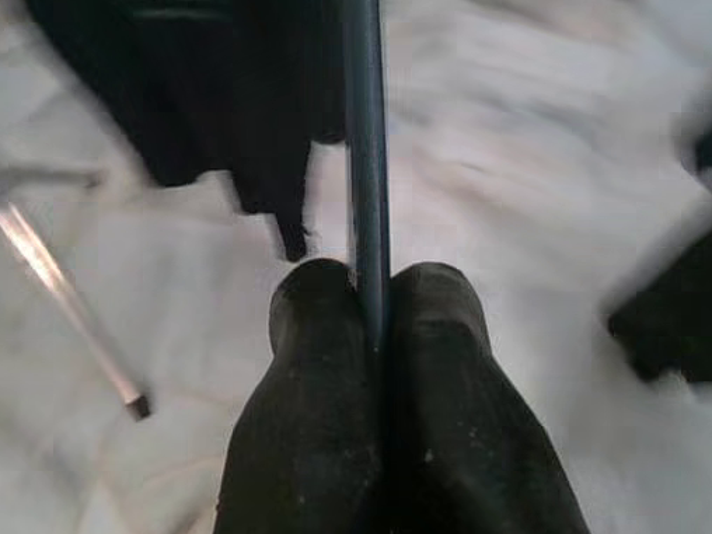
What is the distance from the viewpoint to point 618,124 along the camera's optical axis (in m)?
0.93

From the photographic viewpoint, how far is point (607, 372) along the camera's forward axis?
0.79 metres

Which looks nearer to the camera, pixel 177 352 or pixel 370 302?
pixel 370 302

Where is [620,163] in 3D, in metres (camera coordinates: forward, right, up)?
(0.899, 0.413, 0.162)

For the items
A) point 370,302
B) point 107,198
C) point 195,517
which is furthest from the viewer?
point 107,198

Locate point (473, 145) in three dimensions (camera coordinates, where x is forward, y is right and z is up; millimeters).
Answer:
(938, 193, 201)

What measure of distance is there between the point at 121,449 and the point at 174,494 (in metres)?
0.11

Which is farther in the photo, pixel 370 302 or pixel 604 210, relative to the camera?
pixel 604 210

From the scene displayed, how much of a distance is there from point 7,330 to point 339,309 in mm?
954

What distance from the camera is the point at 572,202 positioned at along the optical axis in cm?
87.7

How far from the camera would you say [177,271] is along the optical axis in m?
0.89

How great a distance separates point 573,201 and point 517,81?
0.828 ft

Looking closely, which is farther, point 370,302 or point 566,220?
point 566,220

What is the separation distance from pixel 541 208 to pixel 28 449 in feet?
2.80

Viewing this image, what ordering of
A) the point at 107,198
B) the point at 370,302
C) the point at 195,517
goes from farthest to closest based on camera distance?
the point at 107,198 → the point at 195,517 → the point at 370,302

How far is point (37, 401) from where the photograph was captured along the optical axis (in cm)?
81.1

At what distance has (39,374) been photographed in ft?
2.70

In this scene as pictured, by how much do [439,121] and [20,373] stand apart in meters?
0.79

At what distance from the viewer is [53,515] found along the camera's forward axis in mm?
761

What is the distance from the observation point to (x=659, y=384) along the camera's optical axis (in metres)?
0.79

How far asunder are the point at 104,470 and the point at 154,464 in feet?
0.25

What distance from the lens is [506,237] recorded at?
86.1cm

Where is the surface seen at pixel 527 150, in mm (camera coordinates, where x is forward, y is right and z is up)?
(924, 278, 188)
